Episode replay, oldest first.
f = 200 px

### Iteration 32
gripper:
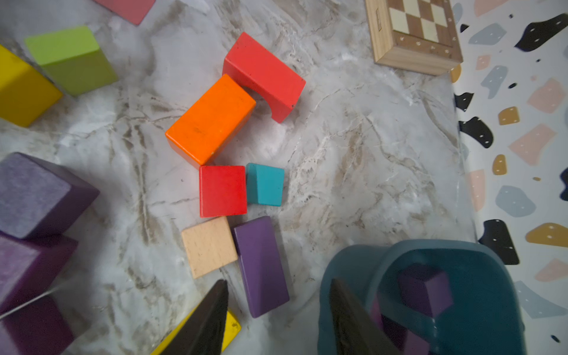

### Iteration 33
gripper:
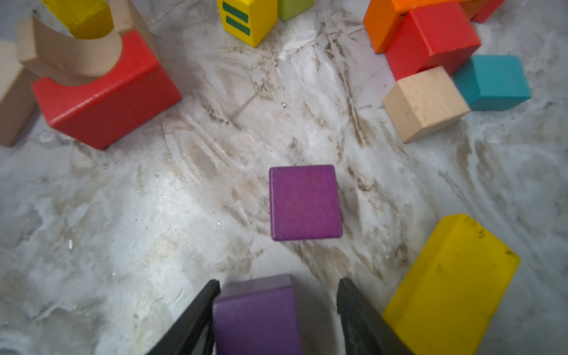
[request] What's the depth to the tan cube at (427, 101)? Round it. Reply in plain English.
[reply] Approximately 11 cm.
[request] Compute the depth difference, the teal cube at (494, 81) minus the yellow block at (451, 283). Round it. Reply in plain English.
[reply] The teal cube at (494, 81) is farther by 3 cm.
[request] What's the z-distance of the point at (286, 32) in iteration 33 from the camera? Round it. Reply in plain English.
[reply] 14 cm, roughly.
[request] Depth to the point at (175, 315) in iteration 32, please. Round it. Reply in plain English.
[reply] Estimated at 13 cm.
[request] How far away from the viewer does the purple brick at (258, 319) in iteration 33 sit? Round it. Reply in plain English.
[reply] The depth is 7 cm.
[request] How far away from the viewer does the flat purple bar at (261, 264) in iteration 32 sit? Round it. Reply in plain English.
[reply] About 15 cm.
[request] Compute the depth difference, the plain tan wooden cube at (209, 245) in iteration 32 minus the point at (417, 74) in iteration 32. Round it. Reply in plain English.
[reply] About -14 cm.
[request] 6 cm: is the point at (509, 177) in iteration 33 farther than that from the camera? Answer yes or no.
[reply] yes
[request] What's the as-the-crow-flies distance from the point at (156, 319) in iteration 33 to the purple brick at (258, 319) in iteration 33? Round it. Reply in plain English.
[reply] They're about 6 cm apart.
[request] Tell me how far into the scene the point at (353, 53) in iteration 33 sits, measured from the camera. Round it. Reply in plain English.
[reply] 14 cm.
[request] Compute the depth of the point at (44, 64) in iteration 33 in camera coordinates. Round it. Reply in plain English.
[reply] Close to 11 cm.
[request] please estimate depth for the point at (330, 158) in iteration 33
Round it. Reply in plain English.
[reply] That's 12 cm.
